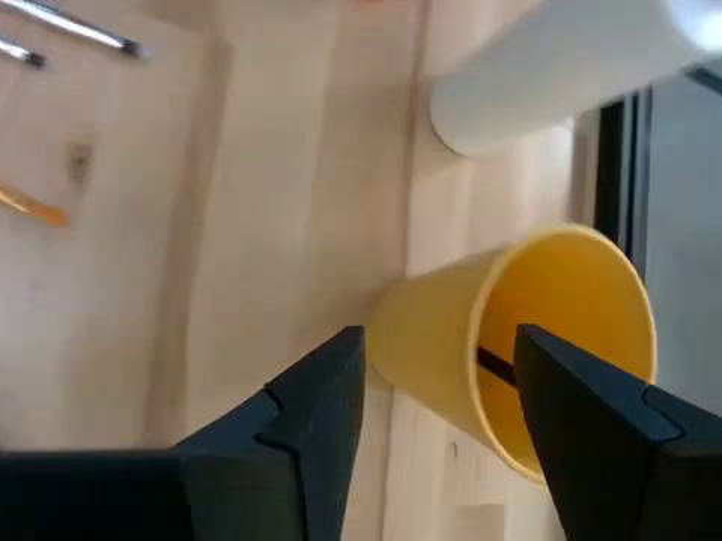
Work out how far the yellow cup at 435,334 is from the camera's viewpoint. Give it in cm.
16.3 centimeters.

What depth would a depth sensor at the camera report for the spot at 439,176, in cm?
25.9 centimeters.

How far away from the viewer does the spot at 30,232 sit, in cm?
19.0 centimeters.

